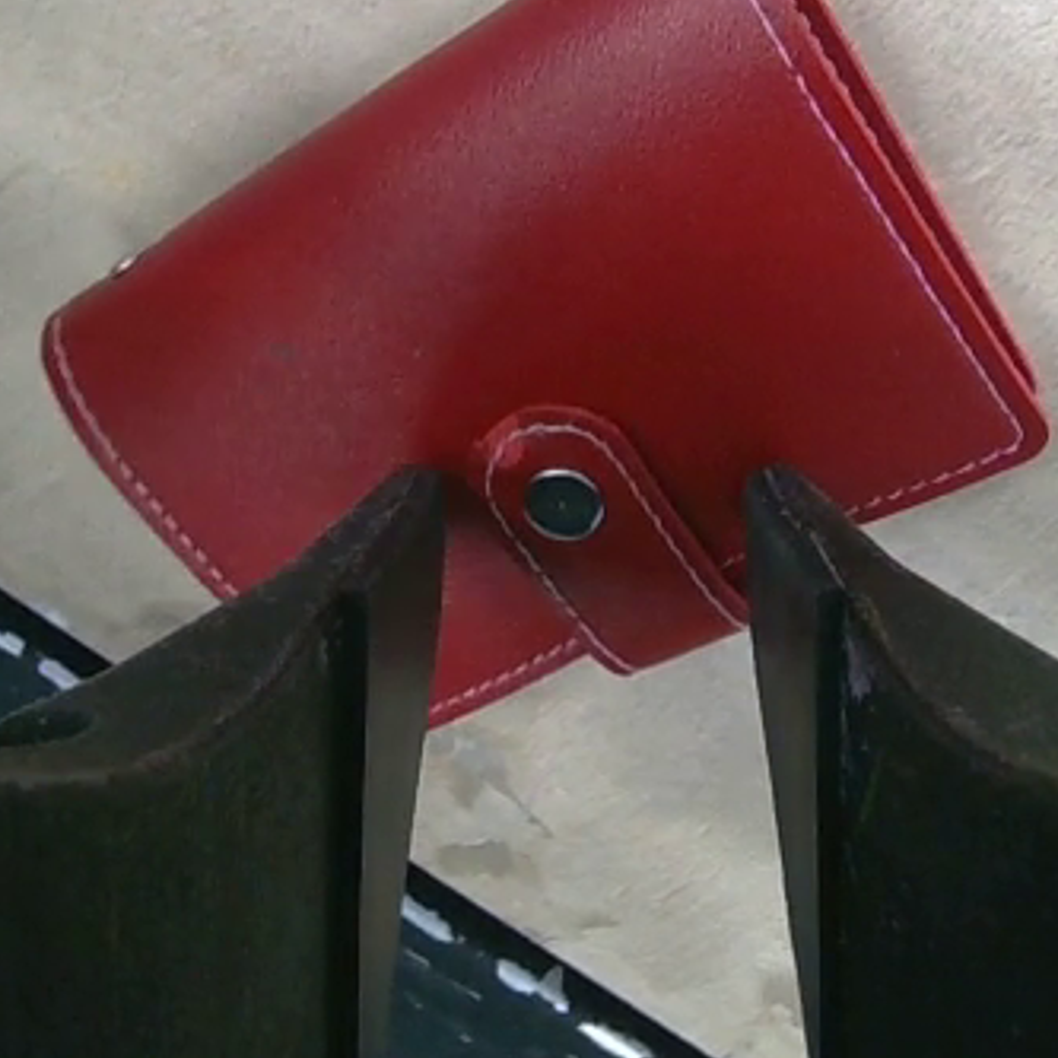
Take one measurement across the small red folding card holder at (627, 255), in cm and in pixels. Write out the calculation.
True span ≈ 10.3 cm
Edges: (196, 566), (901, 142)
Span in pixels = √((901 − 196)² + (566 − 142)²) = 823 px
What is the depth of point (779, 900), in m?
0.194
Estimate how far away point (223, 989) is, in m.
0.066
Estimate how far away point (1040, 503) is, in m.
0.156
